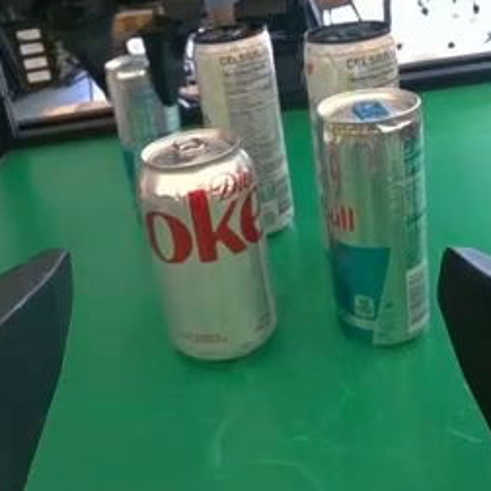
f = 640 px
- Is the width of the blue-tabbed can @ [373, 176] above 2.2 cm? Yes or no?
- yes
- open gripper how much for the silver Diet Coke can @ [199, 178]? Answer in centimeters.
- 6.0 cm
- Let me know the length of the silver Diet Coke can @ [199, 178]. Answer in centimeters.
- 13.3 cm
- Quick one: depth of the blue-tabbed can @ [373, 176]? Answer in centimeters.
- 32.2 cm
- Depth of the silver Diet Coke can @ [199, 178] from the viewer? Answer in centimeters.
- 33.0 cm
